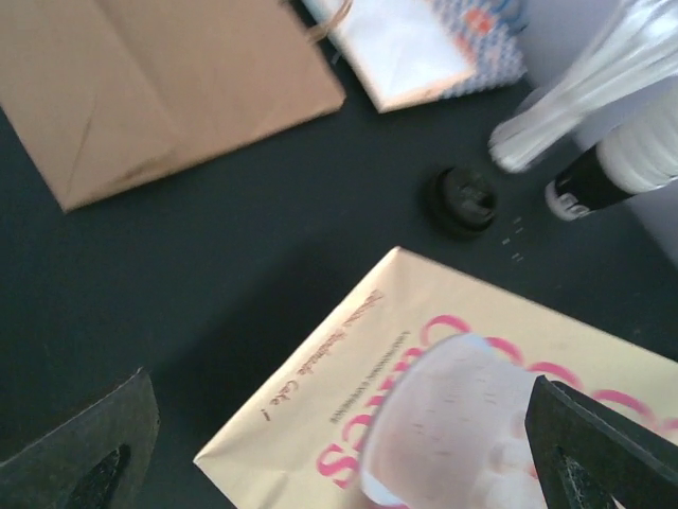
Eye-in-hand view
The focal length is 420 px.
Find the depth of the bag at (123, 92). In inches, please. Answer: 14.2 inches
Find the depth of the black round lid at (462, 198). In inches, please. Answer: 18.2 inches
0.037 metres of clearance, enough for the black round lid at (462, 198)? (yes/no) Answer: No
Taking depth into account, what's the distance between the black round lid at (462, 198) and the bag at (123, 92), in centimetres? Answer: 35.0 centimetres
